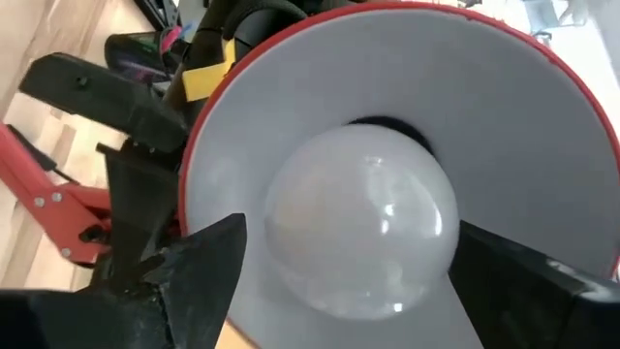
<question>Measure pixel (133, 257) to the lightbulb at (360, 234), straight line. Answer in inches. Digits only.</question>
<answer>6.0</answer>
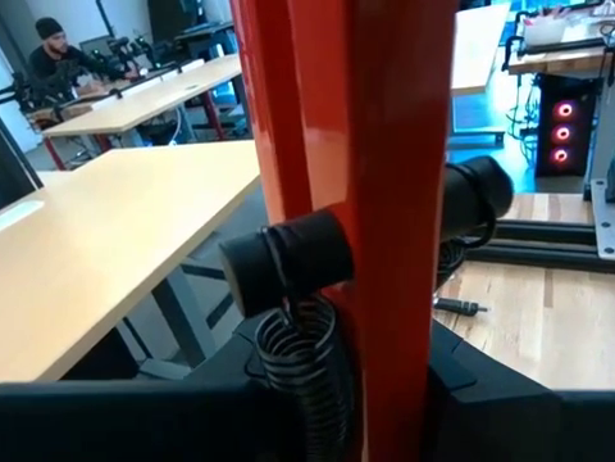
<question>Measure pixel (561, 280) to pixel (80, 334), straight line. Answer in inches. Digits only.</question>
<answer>24.3</answer>
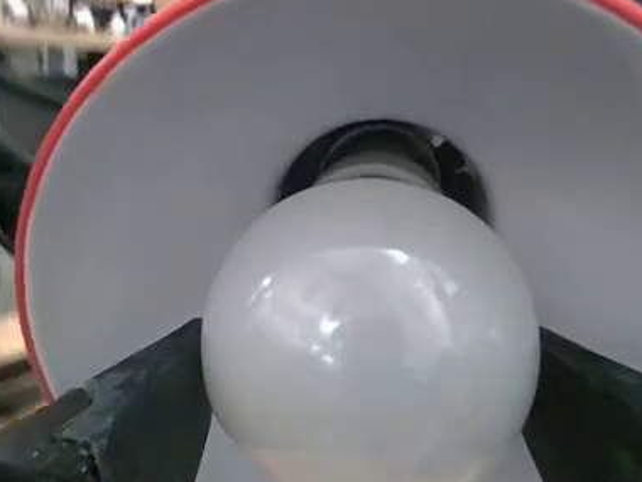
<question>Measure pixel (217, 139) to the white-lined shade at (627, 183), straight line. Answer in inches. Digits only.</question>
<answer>3.2</answer>
